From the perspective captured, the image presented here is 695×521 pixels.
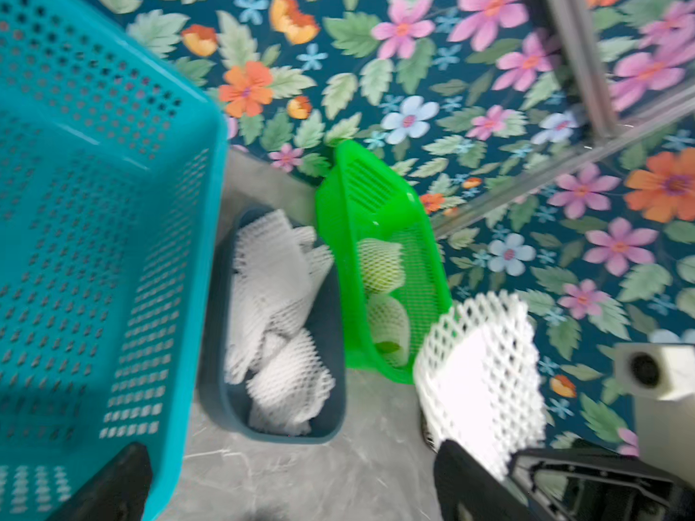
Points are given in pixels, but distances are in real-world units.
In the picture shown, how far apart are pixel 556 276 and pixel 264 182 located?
603 mm

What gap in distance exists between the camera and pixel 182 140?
0.326 m

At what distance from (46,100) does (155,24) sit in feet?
0.489

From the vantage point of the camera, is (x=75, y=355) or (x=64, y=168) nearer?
(x=75, y=355)

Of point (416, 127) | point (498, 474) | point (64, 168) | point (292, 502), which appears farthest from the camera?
point (416, 127)

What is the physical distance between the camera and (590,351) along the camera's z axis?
0.667 meters

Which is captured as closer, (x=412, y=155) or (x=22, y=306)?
(x=22, y=306)

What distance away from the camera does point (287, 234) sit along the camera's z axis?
376mm

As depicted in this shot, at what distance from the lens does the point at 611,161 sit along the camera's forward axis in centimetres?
69.4

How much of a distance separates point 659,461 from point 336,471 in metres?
0.302

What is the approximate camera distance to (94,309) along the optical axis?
25.5cm

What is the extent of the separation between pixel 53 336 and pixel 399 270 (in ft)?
1.461

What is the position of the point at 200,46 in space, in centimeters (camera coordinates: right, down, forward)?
(-18.2, -24.6, 38.5)

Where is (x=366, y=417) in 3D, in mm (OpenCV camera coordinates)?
(24, 218, 478)

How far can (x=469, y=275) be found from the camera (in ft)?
2.739

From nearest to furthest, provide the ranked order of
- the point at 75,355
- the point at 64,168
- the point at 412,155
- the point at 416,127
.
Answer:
the point at 75,355 → the point at 64,168 → the point at 416,127 → the point at 412,155

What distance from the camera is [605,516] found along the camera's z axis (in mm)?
197

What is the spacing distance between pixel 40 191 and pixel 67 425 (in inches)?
7.61

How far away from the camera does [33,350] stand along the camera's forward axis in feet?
0.699

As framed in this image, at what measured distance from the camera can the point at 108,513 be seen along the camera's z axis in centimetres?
6.5

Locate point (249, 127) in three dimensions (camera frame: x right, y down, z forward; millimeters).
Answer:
(-157, -194, 495)

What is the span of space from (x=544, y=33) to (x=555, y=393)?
1.905 ft

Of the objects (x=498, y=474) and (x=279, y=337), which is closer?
(x=498, y=474)
